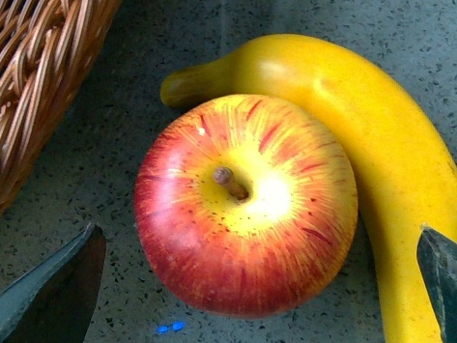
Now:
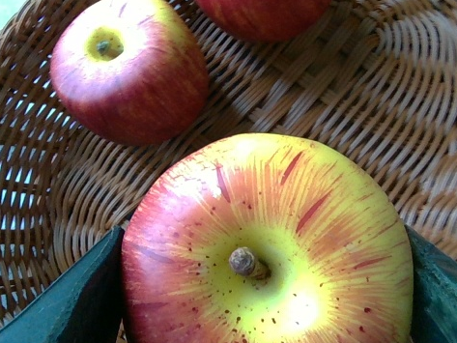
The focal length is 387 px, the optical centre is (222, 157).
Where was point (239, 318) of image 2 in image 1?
moved
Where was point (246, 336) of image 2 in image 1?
moved
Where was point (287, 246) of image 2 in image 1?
moved
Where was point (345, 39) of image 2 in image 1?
out of view
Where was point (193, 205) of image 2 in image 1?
moved
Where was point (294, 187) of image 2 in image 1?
moved
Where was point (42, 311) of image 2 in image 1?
on the gripper
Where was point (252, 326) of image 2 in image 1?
moved
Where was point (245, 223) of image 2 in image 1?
moved
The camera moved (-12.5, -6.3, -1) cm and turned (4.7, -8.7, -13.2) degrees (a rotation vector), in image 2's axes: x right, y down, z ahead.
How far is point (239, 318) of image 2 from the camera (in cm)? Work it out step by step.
Match in image 1: it moved, so can't triangulate
Depth by eye ~ 7.6 cm
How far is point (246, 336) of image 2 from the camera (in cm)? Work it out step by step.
Match in image 1: it moved, so can't triangulate
Depth by eye ~ 7.4 cm
